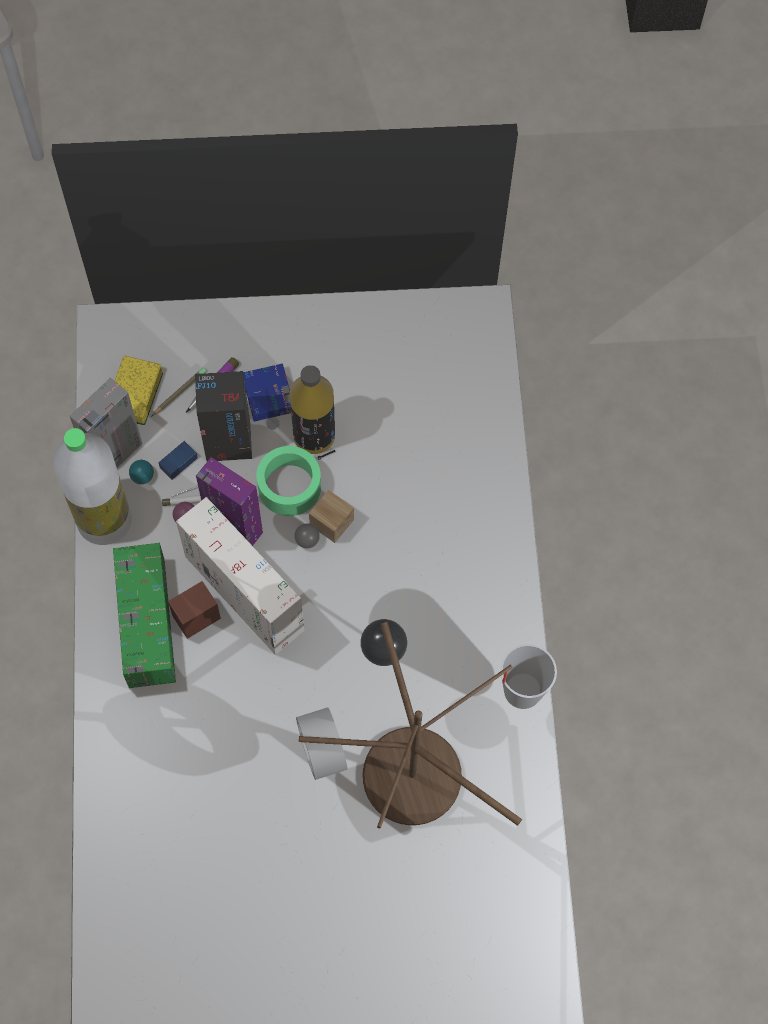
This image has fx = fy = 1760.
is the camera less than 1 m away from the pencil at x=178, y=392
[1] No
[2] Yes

1

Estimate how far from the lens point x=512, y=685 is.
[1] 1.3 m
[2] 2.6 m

2

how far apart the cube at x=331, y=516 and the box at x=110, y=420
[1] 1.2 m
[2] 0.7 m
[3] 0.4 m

3

